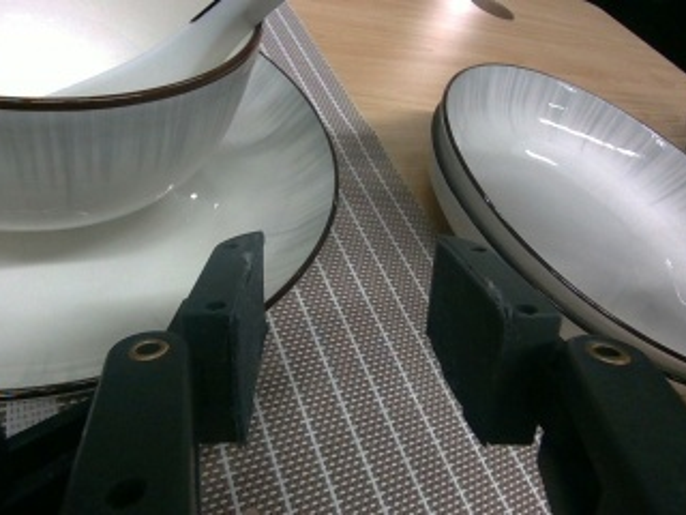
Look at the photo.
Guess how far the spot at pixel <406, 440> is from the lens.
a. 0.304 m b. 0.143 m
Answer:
b
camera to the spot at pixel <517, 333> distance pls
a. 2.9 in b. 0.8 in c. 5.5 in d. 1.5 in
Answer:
a
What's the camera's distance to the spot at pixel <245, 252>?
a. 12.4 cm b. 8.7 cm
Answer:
b
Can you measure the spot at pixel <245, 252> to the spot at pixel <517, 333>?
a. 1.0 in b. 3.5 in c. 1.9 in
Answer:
c
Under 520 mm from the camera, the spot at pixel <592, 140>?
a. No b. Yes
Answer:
b
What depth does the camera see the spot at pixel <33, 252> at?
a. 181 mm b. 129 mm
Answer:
b
